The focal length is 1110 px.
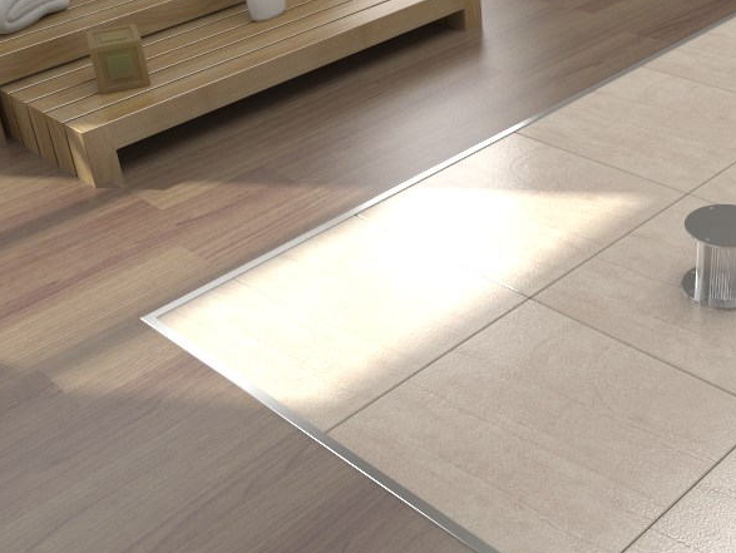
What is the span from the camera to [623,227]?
2.20 m

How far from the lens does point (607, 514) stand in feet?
5.11

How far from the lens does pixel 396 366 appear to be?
190 centimetres

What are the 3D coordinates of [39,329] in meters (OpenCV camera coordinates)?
(-0.60, 0.10, 2.12)

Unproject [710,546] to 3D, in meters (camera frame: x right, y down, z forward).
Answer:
(0.46, 0.36, 1.49)

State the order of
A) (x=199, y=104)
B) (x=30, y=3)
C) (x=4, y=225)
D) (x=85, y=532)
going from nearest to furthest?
(x=85, y=532) → (x=4, y=225) → (x=199, y=104) → (x=30, y=3)

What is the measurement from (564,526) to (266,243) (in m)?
0.98

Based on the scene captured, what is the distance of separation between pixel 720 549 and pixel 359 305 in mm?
826

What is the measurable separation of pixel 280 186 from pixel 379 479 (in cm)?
100

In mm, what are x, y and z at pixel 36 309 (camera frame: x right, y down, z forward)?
(-626, 60, 2175)

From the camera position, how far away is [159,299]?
216cm

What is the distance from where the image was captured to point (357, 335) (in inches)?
78.2

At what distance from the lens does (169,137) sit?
2.78 m

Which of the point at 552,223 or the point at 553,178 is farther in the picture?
the point at 553,178

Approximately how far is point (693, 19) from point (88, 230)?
1.80 meters

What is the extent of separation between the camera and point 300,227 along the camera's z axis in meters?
2.33

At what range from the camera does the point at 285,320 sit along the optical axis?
2052 mm

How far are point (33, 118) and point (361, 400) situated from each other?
1.30 meters

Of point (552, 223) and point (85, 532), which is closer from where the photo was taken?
point (85, 532)

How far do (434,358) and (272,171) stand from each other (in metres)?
0.83

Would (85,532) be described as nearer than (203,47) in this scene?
Yes

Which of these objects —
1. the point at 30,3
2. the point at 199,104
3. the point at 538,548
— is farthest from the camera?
the point at 30,3

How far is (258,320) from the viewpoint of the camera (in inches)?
81.1
